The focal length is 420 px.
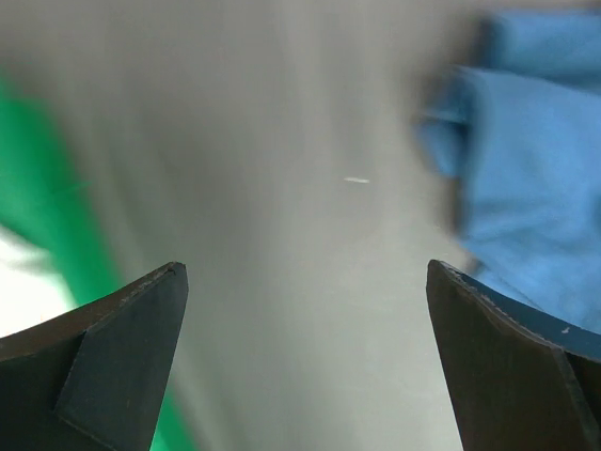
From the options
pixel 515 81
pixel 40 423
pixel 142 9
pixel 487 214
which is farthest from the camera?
pixel 487 214

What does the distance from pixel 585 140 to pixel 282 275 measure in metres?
0.20

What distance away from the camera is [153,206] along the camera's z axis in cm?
24.1

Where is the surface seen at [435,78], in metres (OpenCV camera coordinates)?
(0.075, -0.082, 0.229)

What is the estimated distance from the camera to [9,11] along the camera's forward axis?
205 millimetres

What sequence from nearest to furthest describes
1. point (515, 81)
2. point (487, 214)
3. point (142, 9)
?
1. point (142, 9)
2. point (515, 81)
3. point (487, 214)

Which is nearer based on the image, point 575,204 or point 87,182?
point 87,182

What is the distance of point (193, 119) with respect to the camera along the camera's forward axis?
0.23m

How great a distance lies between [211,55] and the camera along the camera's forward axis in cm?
21.8

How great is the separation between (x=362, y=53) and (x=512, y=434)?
0.19 metres

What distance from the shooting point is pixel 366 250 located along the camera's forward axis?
0.849ft

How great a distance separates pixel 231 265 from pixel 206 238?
0.02 metres

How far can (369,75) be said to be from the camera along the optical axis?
227 millimetres

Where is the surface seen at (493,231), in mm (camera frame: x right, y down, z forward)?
(121, 4, 260)

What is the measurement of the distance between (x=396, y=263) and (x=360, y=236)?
3.0 cm

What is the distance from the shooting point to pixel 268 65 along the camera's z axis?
222 millimetres

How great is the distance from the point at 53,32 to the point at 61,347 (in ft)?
0.65

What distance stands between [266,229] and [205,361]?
10.0 cm

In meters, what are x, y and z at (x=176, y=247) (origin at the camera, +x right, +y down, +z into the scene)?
(-0.074, 0.013, 0.250)

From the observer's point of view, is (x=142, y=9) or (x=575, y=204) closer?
(x=142, y=9)

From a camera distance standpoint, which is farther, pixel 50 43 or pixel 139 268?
pixel 139 268

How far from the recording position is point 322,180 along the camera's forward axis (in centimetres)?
24.4

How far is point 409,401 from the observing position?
0.30m
